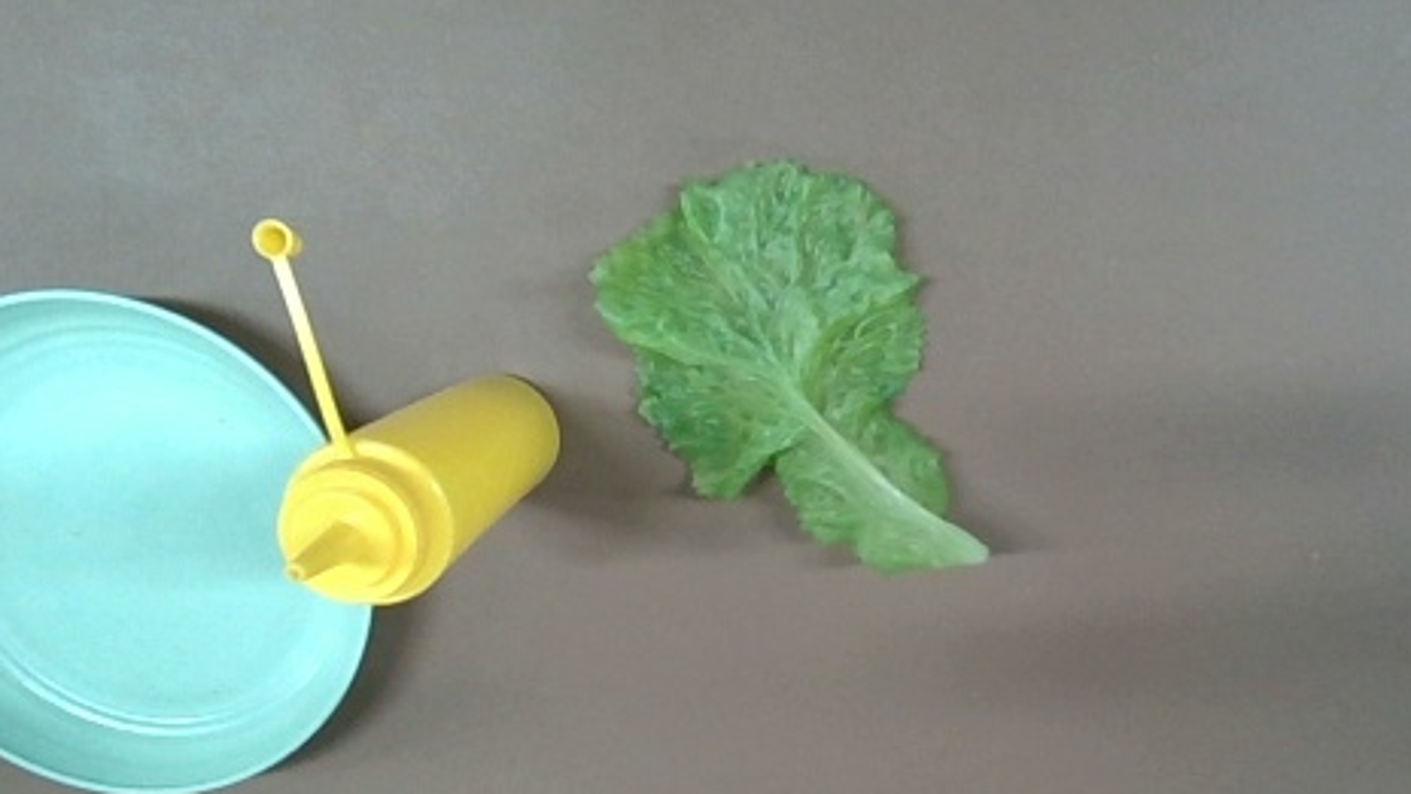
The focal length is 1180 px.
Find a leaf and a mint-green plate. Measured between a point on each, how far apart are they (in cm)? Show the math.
Leaf: at (767, 314), depth ≈ 42.9 cm
Mint-green plate: at (86, 457), depth ≈ 45.1 cm
Offset across the image ≈ 27.0 cm
Depth offset = 45.1 − 42.9 = 2.2 cm
Distance = √(offset across the image² + depth offset²) = √(27.0² + 2.2²) = 27.1 cm
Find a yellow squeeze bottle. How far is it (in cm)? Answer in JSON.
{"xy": [402, 494], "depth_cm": 31.5}
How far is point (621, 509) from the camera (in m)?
0.47
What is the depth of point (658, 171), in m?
0.43
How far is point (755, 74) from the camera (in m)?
0.42
